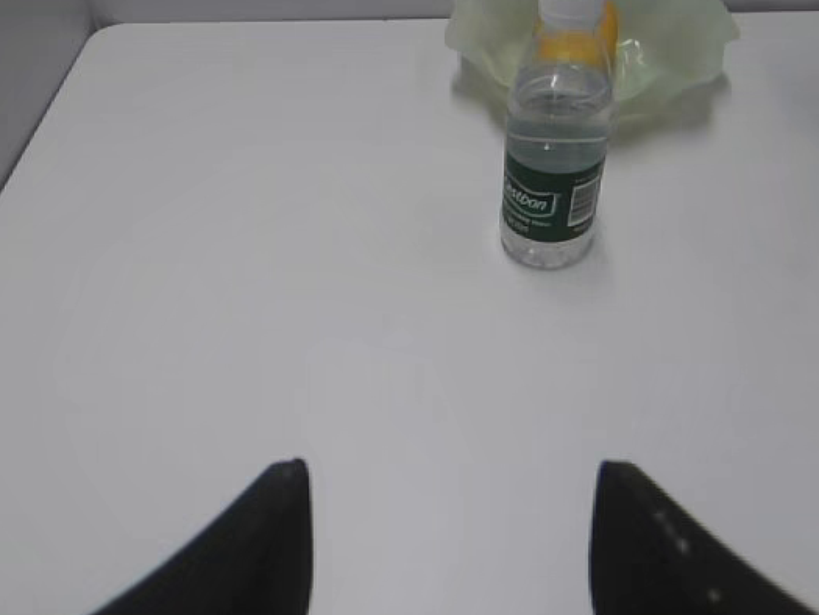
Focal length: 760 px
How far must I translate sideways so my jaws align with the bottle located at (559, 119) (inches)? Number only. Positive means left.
-2.4
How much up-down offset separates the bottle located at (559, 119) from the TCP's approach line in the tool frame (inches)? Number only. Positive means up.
+1.0
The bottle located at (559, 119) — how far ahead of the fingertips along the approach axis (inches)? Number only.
12.4
